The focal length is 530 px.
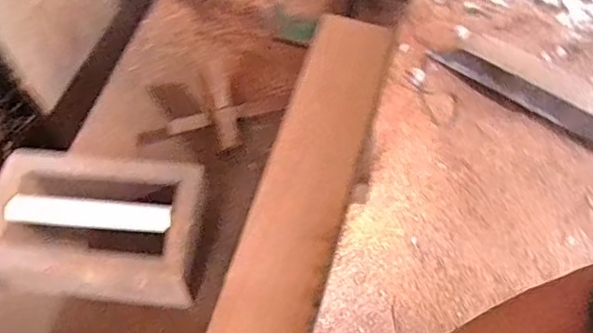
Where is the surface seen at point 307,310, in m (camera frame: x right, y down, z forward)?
(0.012, 0.173, 0.637)

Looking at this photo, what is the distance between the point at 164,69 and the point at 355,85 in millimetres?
333

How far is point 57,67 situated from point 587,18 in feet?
6.26

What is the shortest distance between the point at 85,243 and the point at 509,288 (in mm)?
1227

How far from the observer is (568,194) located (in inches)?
64.82

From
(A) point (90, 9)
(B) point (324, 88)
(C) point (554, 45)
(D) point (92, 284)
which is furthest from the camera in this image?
(C) point (554, 45)

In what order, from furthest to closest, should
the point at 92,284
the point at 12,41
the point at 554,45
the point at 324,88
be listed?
the point at 554,45
the point at 12,41
the point at 324,88
the point at 92,284

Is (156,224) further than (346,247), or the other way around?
(346,247)

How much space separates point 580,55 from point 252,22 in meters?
1.49

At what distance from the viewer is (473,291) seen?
59.08 inches

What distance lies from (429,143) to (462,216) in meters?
0.25

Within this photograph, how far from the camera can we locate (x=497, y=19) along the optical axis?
200.2 cm

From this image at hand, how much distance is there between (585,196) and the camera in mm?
1641

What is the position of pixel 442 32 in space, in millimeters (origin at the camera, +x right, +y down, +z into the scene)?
(507, -468, 1921)

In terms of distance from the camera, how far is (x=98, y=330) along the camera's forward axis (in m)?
0.67

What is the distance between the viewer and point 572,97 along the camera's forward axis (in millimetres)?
1704

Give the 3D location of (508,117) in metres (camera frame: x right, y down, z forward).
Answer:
(0.675, -0.156, 1.767)

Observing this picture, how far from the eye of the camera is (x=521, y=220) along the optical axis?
1.61m

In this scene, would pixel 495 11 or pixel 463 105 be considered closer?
pixel 463 105

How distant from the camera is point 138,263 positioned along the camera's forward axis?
1.971 feet

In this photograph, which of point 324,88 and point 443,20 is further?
point 443,20

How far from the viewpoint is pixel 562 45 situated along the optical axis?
1947 millimetres

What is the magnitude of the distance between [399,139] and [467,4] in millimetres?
710
